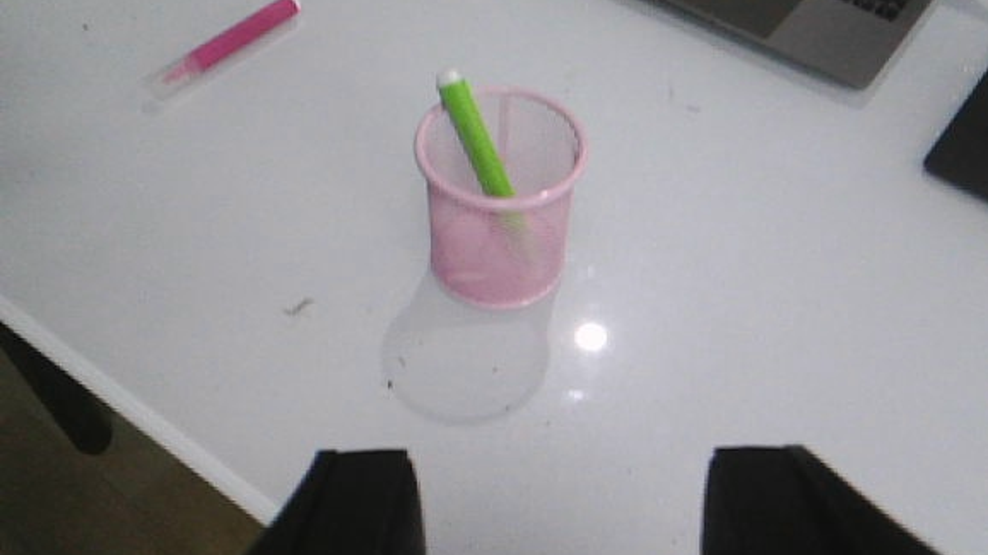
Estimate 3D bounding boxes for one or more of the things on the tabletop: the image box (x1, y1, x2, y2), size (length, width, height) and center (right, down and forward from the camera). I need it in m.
pink cup: [415, 89, 586, 309], [0.085, 0.084, 0.099], [0.004, -0.039, 0.472] m

